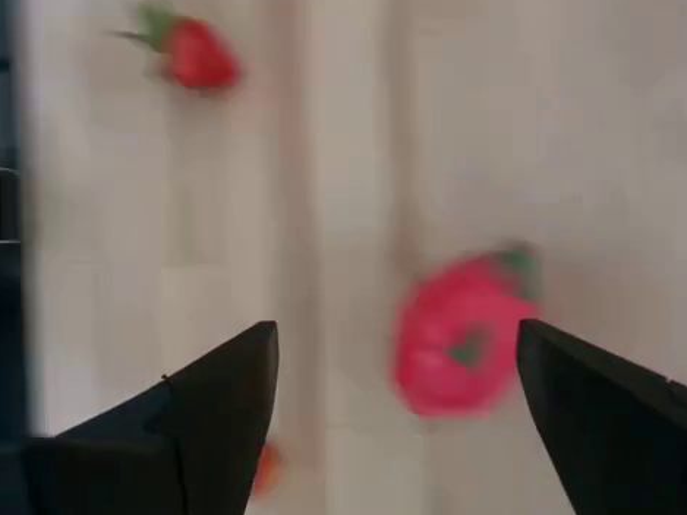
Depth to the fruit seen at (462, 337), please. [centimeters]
15.6 centimeters
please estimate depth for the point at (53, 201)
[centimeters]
27.7 centimeters
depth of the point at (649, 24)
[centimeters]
17.6 centimeters
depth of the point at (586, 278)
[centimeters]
18.3 centimeters
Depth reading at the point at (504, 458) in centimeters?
19.4 centimeters
